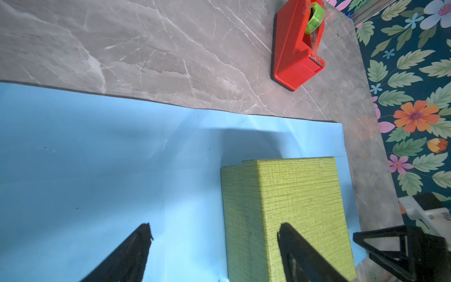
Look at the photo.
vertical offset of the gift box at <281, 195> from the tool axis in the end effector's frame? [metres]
Down 0.022 m

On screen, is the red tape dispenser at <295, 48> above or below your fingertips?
Above

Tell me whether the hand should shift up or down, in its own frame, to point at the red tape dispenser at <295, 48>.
Up

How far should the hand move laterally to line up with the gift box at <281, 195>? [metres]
Right 0.062 m

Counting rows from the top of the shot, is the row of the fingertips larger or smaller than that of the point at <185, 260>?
Smaller

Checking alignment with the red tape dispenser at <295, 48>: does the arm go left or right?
Right

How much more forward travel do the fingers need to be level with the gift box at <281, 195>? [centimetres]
5.0 cm

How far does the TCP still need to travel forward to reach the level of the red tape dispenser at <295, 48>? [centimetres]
23.2 cm

